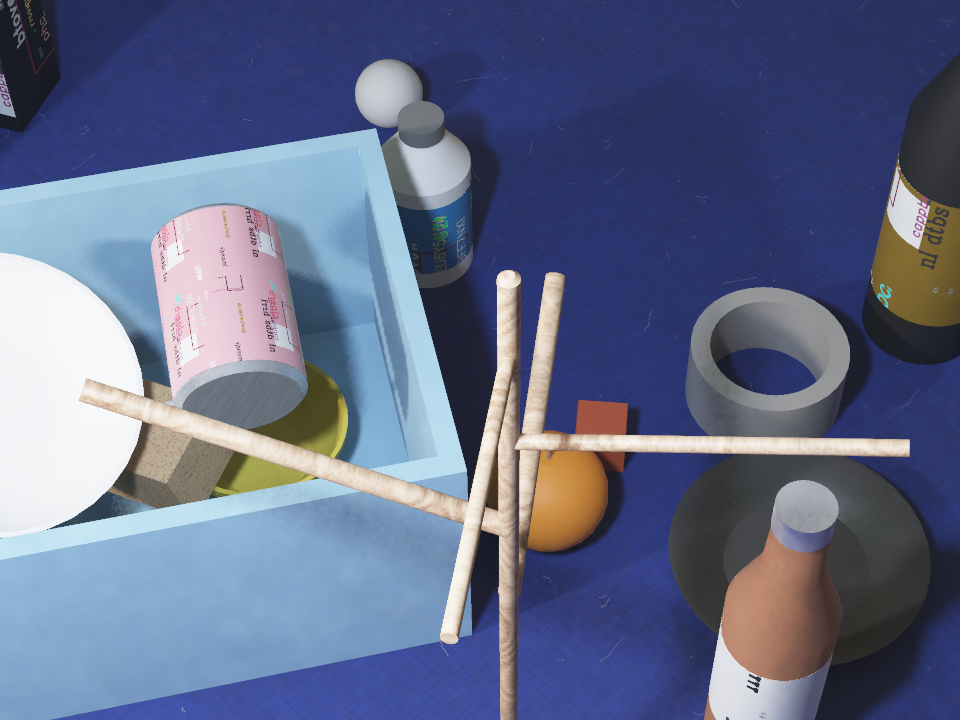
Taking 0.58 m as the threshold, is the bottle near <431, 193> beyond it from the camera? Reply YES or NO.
YES

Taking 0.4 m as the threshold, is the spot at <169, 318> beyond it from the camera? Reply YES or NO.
YES

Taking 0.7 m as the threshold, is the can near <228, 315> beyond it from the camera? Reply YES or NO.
YES

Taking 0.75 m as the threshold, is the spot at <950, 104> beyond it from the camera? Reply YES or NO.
YES

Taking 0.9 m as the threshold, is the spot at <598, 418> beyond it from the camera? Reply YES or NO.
YES

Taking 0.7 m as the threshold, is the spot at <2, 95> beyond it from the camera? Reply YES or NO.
YES

